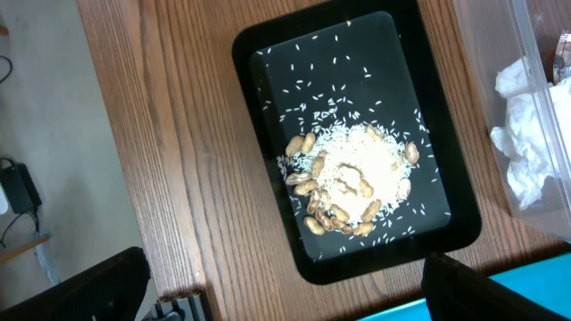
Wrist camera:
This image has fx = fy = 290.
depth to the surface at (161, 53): 34cm
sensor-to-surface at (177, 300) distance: 32cm
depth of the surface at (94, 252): 117cm
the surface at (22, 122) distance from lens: 118cm
